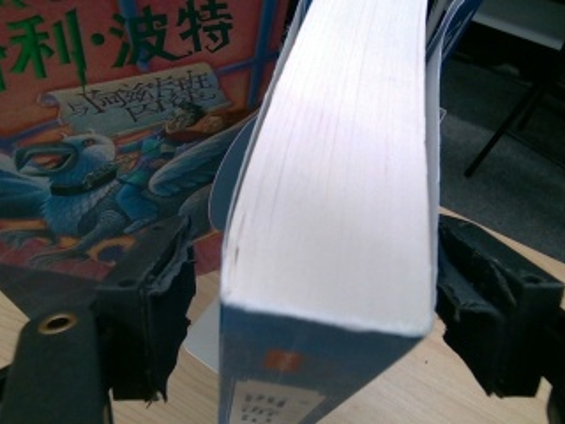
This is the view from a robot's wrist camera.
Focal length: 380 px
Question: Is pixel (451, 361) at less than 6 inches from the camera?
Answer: no

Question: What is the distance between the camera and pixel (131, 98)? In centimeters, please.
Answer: It's about 17 centimeters away.

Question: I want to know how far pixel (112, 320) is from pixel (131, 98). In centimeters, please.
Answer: I get 13 centimeters.

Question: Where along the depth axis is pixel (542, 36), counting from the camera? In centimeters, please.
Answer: About 151 centimeters.

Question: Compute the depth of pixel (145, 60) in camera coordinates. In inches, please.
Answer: Somewhere near 6 inches.

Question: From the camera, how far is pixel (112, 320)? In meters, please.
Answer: 0.07 meters, roughly.

